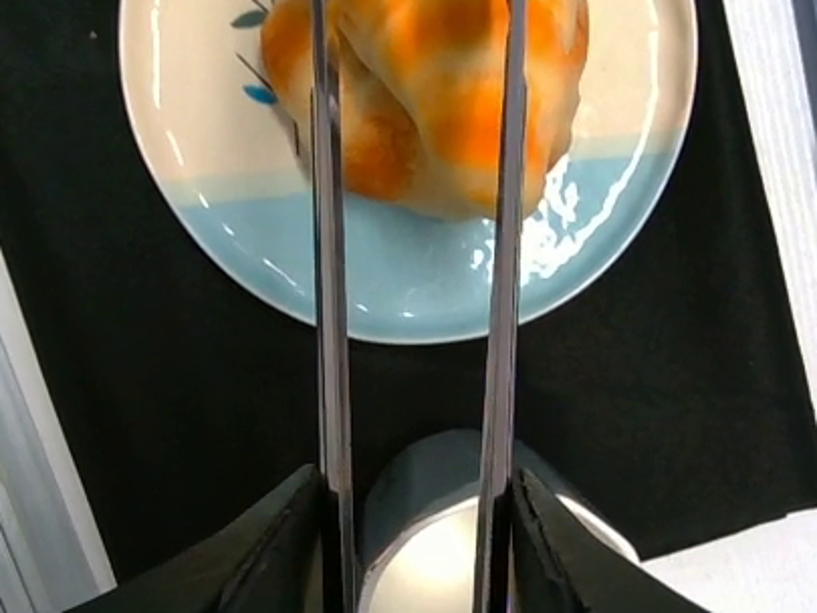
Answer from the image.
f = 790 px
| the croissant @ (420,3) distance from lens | 8.3in. |
